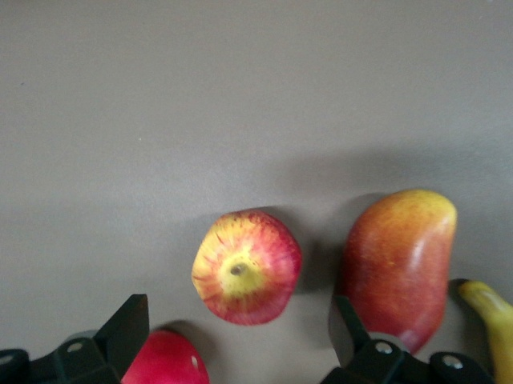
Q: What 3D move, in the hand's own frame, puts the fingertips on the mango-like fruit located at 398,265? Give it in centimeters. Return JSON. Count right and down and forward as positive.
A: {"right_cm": 9.0, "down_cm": -2.1, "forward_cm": 1.5}
